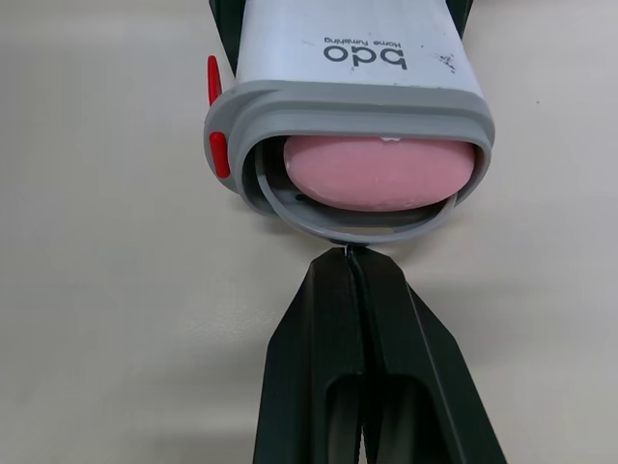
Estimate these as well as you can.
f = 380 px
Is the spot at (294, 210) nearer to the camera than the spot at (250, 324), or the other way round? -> The spot at (294, 210)
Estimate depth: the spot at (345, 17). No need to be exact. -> 0.10 m
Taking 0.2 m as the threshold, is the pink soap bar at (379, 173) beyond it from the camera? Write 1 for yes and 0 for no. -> 0
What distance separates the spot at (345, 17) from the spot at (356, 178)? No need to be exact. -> 0.04 m
